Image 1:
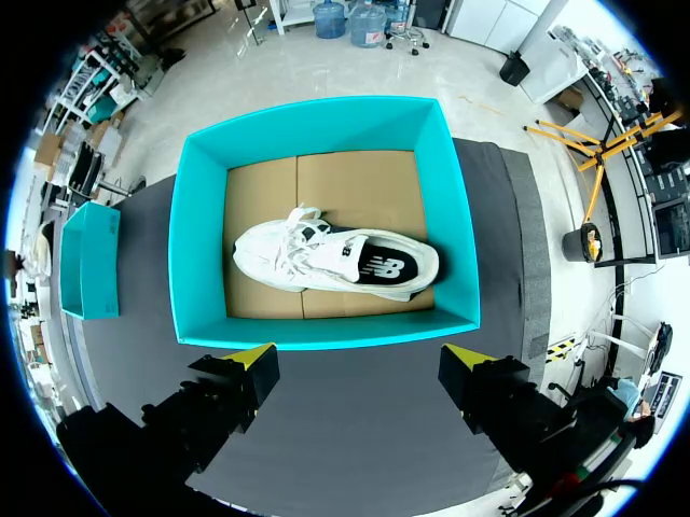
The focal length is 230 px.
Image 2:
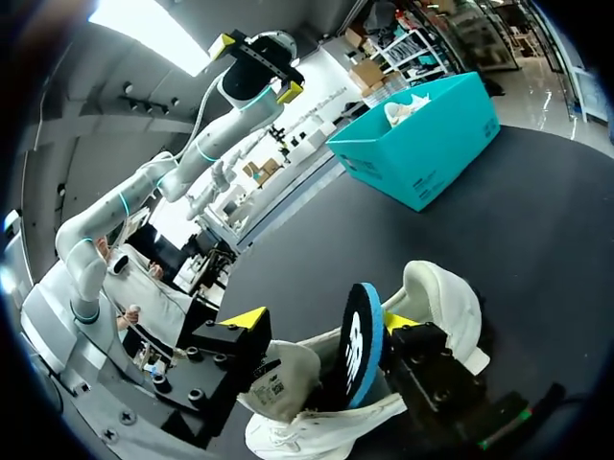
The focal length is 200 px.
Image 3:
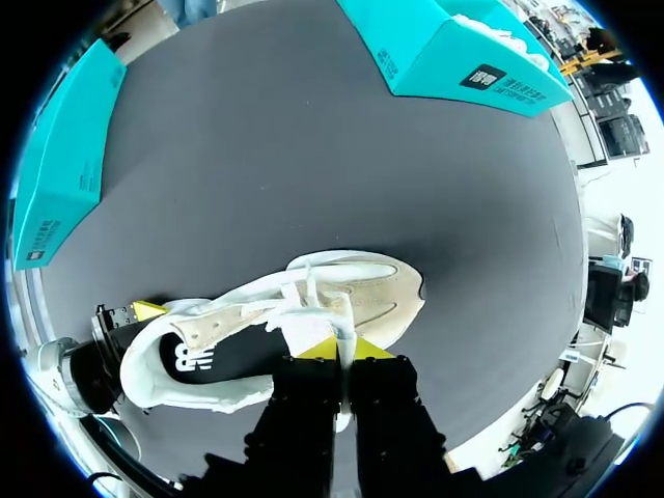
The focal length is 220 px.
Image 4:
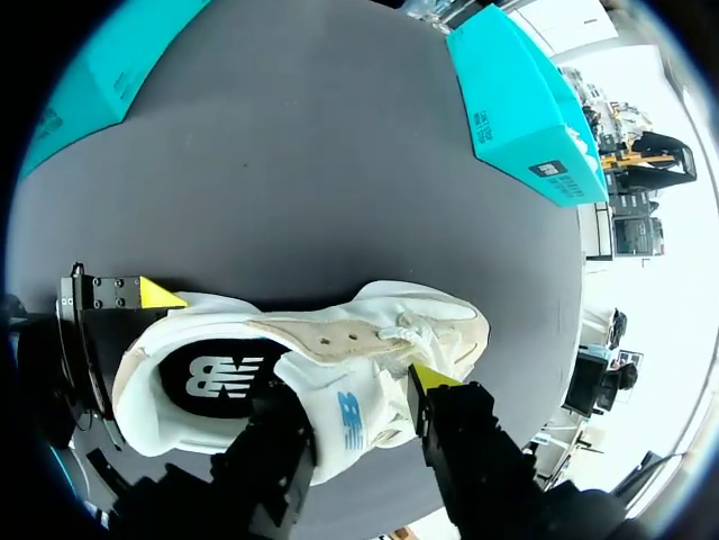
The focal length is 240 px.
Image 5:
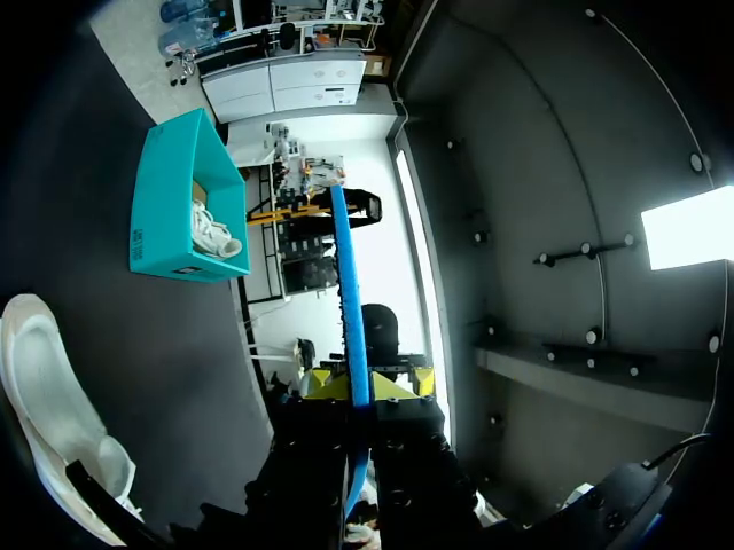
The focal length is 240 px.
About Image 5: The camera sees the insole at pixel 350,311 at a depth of 9.2 cm.
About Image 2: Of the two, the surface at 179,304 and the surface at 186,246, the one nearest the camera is the surface at 179,304.
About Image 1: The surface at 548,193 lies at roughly 117.6 cm from the camera.
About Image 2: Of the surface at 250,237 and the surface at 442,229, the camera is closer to the surface at 442,229.
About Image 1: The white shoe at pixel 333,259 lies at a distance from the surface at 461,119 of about 156.1 cm.
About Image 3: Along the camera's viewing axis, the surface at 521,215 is 26.5 cm out.
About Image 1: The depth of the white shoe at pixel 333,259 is 24.7 cm.
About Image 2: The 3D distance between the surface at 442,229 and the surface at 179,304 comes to 133.7 cm.
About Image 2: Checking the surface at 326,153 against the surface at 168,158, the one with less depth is the surface at 168,158.
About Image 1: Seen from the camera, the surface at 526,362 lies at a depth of 36.0 cm.
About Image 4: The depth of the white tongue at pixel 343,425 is 8.4 cm.
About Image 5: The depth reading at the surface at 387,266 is 333.3 cm.
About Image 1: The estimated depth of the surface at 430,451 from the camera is 34.3 cm.
